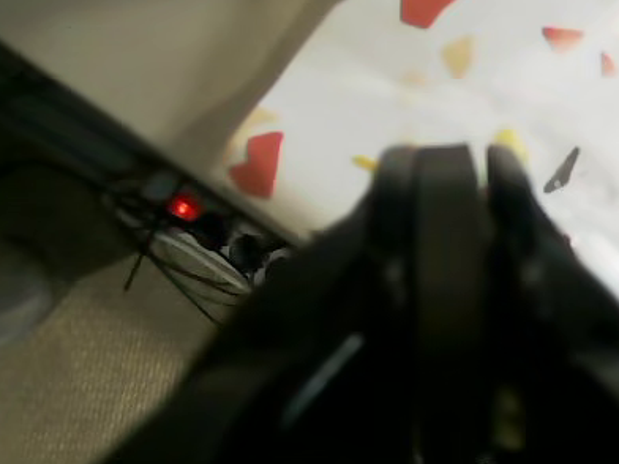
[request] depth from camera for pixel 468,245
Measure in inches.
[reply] Approximately 3.9 in
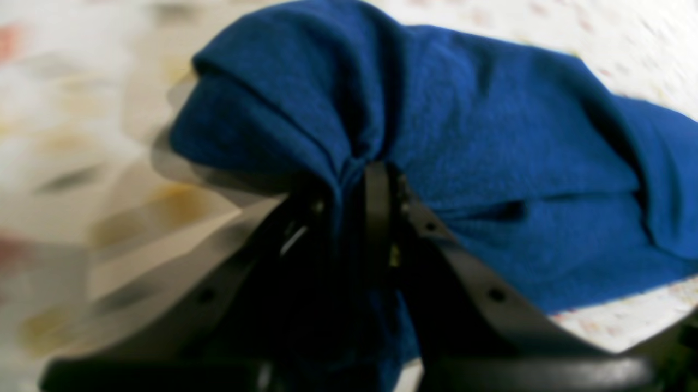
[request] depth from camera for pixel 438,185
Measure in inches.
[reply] Approximately 5.2 in
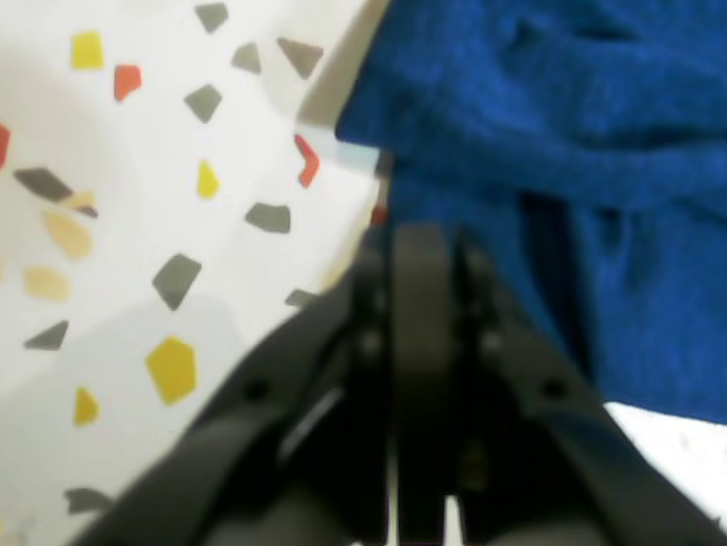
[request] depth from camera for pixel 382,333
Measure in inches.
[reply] Approximately 4.0 in
